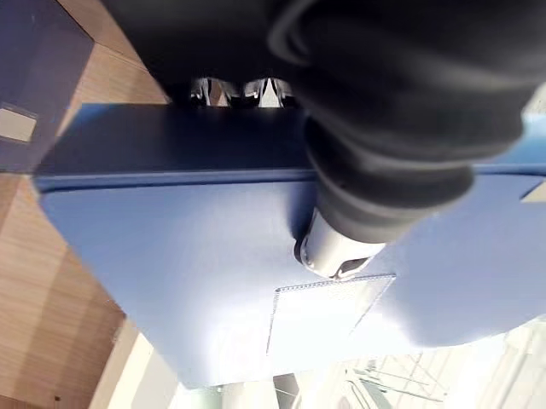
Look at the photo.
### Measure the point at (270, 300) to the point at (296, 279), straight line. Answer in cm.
2.3 centimeters

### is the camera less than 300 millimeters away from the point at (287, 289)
yes

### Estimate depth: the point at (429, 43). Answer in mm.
42 millimeters

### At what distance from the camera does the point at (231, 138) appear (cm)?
8.3 centimeters

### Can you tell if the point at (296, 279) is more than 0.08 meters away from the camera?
yes

